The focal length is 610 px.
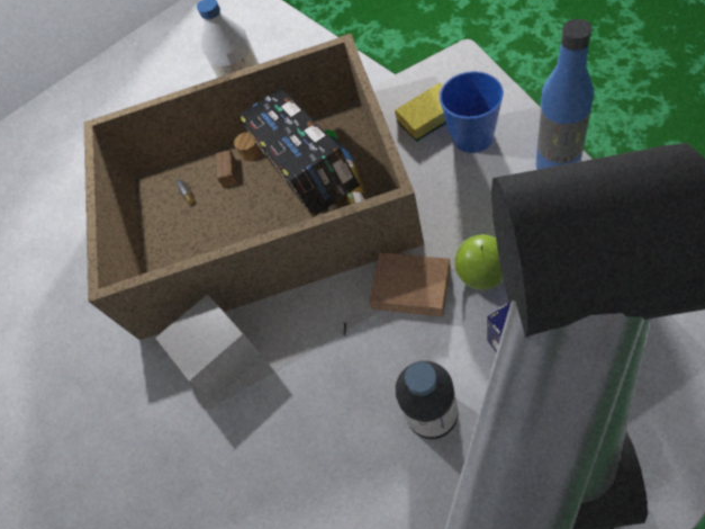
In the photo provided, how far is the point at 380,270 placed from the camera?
772 millimetres

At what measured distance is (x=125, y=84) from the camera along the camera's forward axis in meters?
1.08

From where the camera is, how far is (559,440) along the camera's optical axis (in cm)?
29.2

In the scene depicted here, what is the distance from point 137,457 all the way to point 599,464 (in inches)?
21.55

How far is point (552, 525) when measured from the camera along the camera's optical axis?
0.30 m

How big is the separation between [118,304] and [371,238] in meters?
0.31

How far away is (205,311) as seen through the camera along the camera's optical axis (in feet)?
2.42

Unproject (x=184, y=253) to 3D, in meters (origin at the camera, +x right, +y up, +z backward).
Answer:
(-0.238, 0.016, -0.874)

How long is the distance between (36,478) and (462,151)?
69.4 centimetres

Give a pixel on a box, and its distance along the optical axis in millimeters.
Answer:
(299, 152), 747 millimeters

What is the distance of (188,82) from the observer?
105.6cm

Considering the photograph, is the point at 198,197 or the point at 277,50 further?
the point at 277,50

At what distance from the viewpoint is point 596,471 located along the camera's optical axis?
16.57 inches

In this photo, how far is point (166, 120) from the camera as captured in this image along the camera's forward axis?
894mm

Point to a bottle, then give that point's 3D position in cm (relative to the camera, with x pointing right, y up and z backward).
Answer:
[427,399], at (7.4, -13.2, -59.6)

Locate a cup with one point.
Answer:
(470, 102)

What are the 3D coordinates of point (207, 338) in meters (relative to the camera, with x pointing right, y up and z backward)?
(-0.169, -0.086, -0.719)

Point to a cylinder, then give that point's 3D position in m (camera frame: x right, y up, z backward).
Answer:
[246, 146], at (-0.158, 0.176, -0.913)

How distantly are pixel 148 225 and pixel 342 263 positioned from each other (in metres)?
0.32

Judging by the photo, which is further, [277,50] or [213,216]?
[277,50]

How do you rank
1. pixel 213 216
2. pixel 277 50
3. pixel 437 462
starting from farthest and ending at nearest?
pixel 277 50 > pixel 213 216 > pixel 437 462
